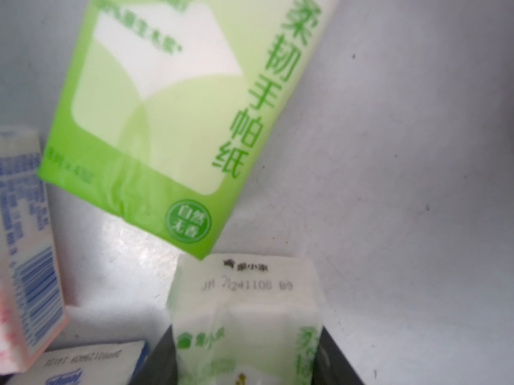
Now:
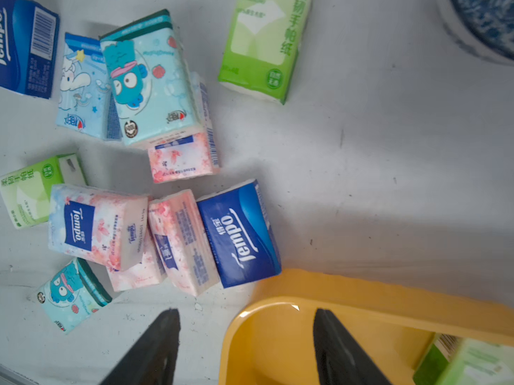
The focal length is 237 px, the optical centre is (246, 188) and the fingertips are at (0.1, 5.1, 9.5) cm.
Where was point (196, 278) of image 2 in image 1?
out of view
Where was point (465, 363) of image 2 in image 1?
out of view
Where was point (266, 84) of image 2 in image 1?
[167, 228]
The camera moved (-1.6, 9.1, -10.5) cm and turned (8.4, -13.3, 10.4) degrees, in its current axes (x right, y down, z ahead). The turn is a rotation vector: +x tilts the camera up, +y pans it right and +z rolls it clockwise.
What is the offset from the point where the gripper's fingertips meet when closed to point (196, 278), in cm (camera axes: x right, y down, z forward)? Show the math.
Match in image 1: out of view, so can't triangulate
Depth by eye ≈ 18.2 cm
Right of the camera ≈ -3.9 cm
Down from the camera ≈ 6.5 cm
Offset = (right, down, depth) - fingertips = (-3.9, 6.5, 18.2) - (0.1, 5.1, 9.5) = (-4.0, 1.4, 8.7) cm
If I closed now, would that point be between the fingertips? no
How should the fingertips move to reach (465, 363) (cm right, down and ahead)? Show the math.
Match in image 1: out of view, so can't triangulate
Depth by eye ≈ 16.3 cm
Right of the camera ≈ 15.2 cm
Down from the camera ≈ 11.3 cm
Offset = (right, down, depth) - fingertips = (15.2, 11.3, 16.3) - (0.1, 5.1, 9.5) = (15.1, 6.2, 6.8) cm
If I closed now, would that point be between the fingertips? no
